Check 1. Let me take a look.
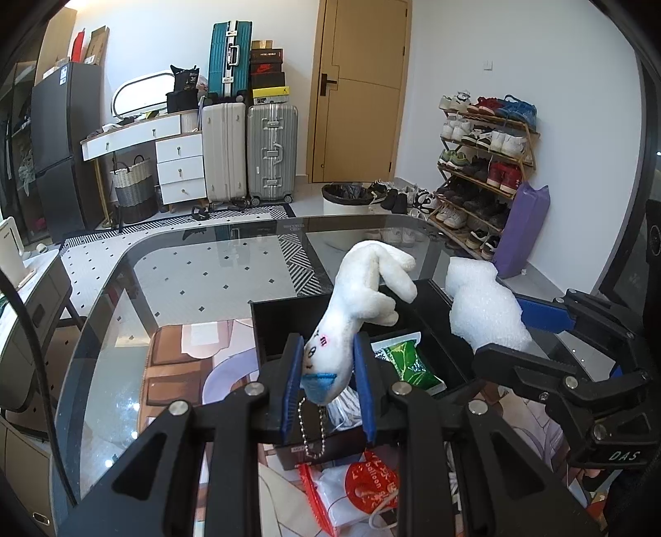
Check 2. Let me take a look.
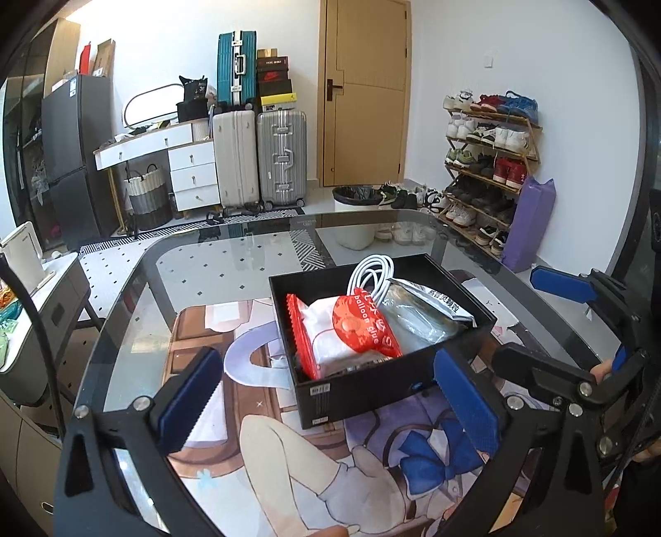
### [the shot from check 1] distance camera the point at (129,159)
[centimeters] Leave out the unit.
145.1

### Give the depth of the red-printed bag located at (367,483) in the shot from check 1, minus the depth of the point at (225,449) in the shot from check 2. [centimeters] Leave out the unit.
-2.7

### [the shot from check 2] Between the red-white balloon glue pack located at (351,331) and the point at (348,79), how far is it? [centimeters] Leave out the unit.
241.7

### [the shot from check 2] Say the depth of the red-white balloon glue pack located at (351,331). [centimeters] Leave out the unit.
15.6

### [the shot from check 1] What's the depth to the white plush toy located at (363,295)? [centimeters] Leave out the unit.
11.7

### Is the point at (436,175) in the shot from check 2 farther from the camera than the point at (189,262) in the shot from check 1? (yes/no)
yes

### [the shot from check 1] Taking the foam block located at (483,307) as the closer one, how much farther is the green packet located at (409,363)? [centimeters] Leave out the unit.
11.3

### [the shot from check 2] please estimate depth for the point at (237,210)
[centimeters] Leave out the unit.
175.3

